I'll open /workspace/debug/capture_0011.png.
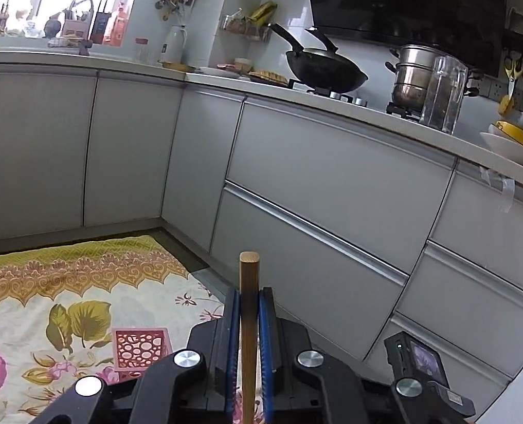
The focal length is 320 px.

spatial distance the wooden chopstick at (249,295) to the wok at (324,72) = 113.1cm
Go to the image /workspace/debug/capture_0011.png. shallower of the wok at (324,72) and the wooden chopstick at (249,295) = The wooden chopstick
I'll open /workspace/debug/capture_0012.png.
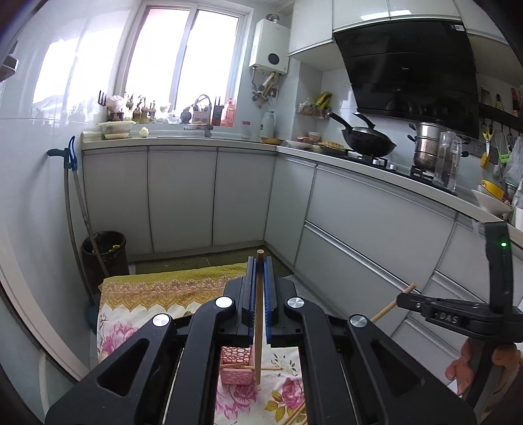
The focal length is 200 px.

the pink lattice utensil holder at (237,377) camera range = 32.0cm
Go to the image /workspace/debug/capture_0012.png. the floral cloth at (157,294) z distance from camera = 55.0cm
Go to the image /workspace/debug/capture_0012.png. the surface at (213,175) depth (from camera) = 115.9cm
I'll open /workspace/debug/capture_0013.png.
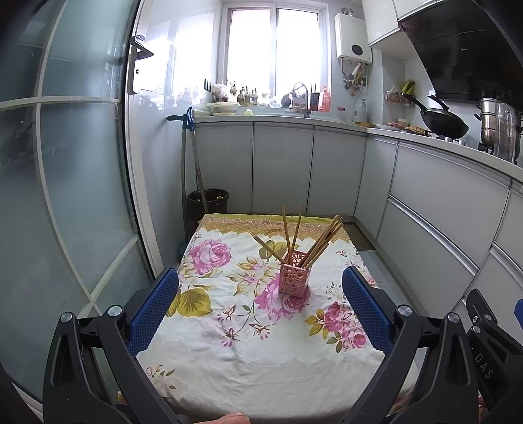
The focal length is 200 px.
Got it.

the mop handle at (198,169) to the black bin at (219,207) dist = 30.1cm
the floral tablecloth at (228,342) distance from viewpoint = 36.0cm
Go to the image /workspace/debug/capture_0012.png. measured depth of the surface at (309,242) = 110.3cm
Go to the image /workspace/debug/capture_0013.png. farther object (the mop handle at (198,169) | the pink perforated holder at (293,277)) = The mop handle
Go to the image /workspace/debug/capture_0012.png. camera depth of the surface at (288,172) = 122.8cm
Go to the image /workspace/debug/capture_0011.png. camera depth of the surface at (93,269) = 61.2cm
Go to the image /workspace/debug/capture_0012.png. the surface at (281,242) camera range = 135.0cm
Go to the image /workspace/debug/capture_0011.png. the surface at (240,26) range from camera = 151.8cm
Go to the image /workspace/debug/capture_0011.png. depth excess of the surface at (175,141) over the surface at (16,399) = 108.9cm
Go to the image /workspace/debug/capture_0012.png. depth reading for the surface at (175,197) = 109.4cm
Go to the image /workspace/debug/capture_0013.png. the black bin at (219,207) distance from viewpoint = 115.8cm
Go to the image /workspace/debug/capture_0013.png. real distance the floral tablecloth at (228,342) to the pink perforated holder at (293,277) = 22.0cm
